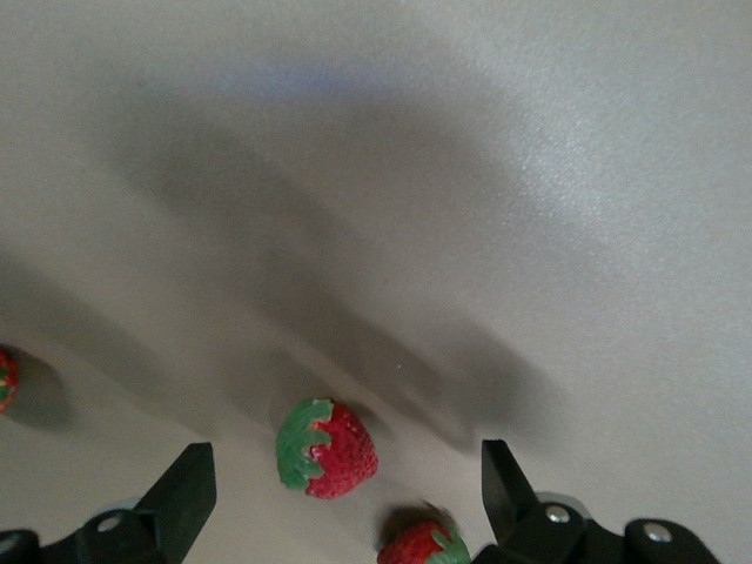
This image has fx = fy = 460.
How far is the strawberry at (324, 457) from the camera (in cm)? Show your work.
Actual size ≈ 3.3 cm
Endpoints: (298, 405), (343, 494)
Apparent size = √((343 - 298)² + (494 - 405)²) = 100 px
Depth = focal length × actual size / apparent size = 460 × 3.3 / 100 = 15.2 cm
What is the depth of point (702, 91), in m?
0.114
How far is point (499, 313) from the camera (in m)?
0.140
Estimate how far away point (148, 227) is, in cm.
14.2
